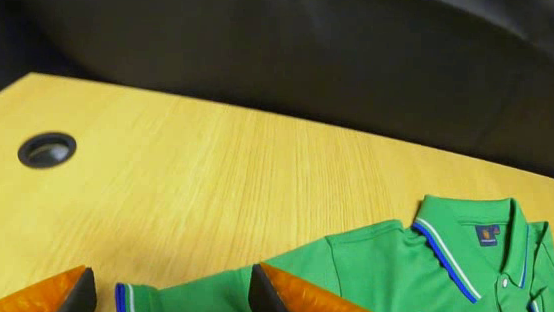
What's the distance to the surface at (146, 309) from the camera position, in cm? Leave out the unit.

13.0

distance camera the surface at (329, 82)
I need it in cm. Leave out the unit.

31.3

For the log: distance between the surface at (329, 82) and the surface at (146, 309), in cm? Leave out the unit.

27.3

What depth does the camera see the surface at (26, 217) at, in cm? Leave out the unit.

14.9

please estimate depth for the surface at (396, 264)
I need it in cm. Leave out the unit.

20.8

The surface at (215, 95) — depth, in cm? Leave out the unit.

33.4

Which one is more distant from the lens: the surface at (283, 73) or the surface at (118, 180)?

surface at (283, 73)

